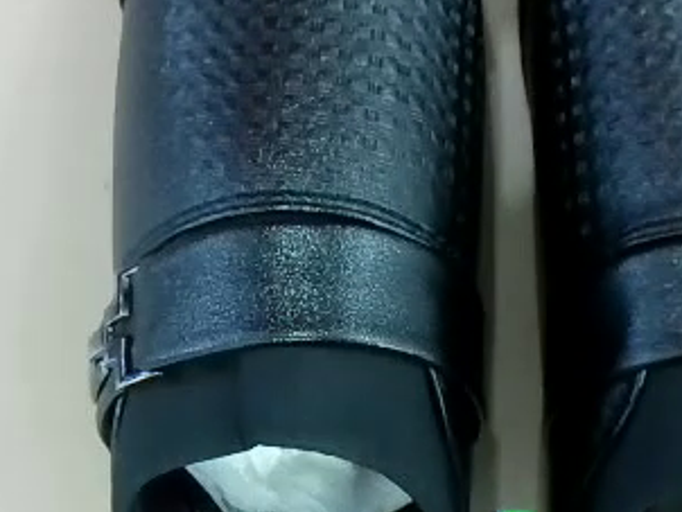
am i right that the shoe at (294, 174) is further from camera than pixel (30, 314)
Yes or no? no
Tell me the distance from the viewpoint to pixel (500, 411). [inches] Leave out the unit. 8.7
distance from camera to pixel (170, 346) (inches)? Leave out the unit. 5.4
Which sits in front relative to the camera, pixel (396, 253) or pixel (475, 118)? pixel (396, 253)
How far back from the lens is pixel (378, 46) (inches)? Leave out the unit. 6.0
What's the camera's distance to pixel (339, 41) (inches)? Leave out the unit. 5.9
